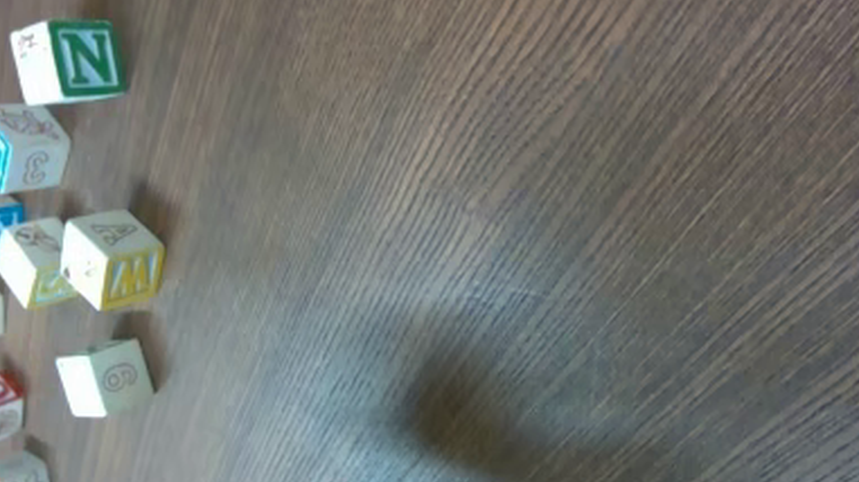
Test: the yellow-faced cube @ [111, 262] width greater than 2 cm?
Yes

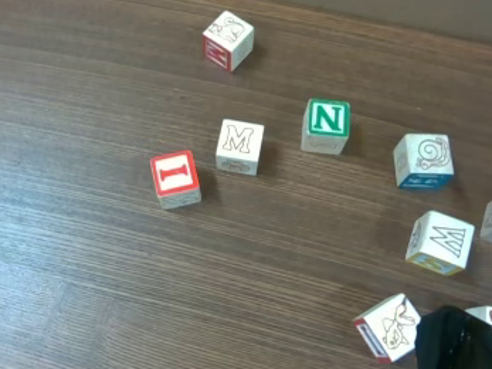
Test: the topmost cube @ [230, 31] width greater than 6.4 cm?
No

